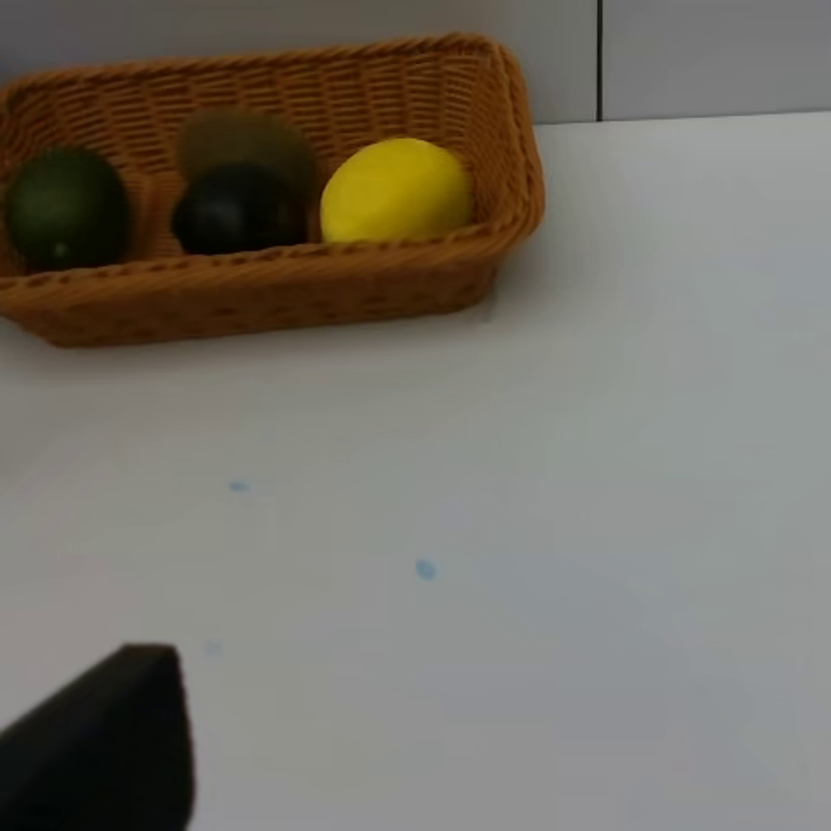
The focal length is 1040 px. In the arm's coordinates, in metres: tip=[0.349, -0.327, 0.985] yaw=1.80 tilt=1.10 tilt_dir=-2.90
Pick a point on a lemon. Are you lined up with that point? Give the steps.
Lemon: pixel (402, 189)
Going straight down, the gripper lands: below the image
Gap right in the image: about -0.080 m
Gap up in the image: about 0.369 m
Image right, in the arm's axes = (cos(yaw), sin(yaw)) = (cos(1.80), sin(1.80)) = (-0.227, 0.974)
Image up, in the arm's axes = (-sin(yaw), cos(yaw)) = (-0.974, -0.227)
Move = gap right * image right + gap up * image up = -0.080 * (-0.227, 0.974) + 0.369 * (-0.974, -0.227) = (-0.341, -0.162) m
New position = tip + move = (0.349, -0.327) + (-0.341, -0.162) = (0.008, -0.489) m
Length of the move = sqrt((-0.341)^2 + (-0.162)^2) = 0.378 m
Lined up (within 0.02 m)? 0.378 >= 0.02, so no
